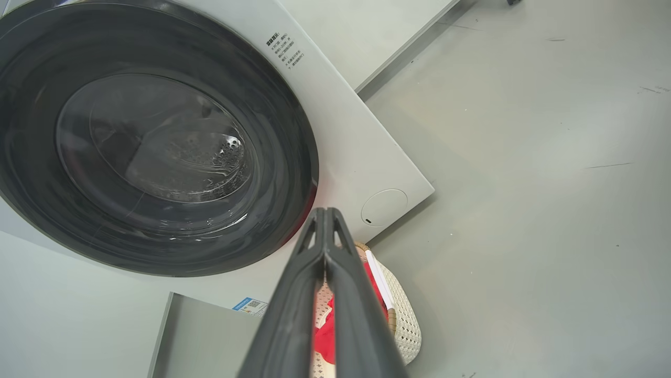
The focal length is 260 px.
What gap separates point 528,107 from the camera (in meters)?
0.581

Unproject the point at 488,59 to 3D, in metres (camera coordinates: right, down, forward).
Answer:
(0.450, -0.441, 0.748)

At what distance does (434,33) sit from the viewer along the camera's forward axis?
982 mm

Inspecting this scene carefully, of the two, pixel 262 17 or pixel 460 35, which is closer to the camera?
pixel 262 17

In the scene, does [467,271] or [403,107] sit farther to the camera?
[403,107]

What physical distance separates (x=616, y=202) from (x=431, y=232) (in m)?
0.308

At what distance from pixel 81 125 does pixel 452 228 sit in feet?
2.221

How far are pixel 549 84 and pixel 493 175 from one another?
261 mm

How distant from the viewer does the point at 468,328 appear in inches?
17.23

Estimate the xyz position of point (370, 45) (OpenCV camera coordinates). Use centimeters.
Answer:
(12.7, -59.3, 92.9)

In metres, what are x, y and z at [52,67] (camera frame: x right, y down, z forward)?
(-0.346, -0.172, 0.292)

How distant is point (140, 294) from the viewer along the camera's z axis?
113.2 cm

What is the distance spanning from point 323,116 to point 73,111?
0.355 metres

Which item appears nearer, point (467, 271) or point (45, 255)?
point (467, 271)

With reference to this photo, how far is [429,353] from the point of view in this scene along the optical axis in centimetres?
46.1

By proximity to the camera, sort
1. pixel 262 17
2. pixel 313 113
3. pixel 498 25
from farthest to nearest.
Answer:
pixel 498 25, pixel 313 113, pixel 262 17

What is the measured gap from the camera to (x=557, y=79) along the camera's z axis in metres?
0.565

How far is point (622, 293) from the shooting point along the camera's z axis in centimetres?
33.1

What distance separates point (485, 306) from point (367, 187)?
0.996ft

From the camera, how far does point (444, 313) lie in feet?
1.572

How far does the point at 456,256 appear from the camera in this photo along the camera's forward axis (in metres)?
0.520

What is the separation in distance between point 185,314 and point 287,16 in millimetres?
1354

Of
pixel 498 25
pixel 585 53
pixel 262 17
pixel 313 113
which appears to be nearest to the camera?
pixel 262 17
